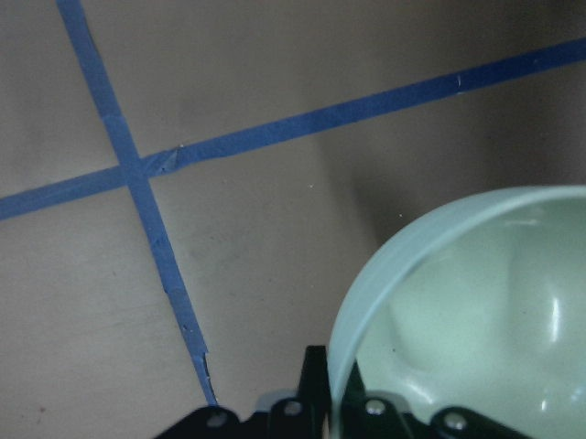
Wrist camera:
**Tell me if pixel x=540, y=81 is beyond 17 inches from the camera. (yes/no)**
No

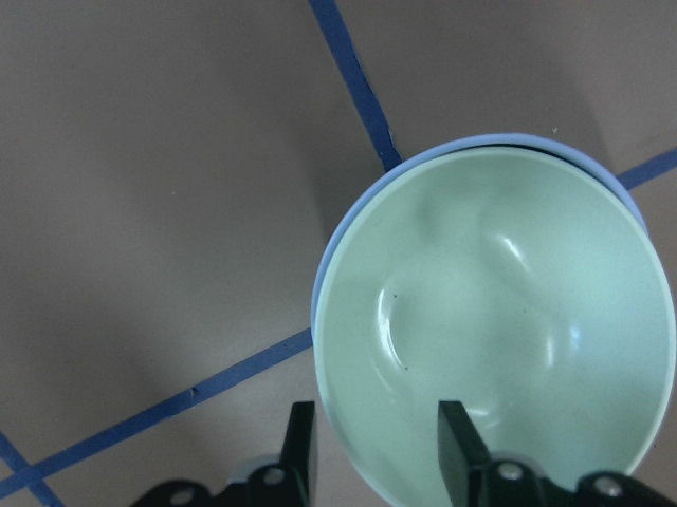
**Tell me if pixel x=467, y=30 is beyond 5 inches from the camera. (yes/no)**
Yes

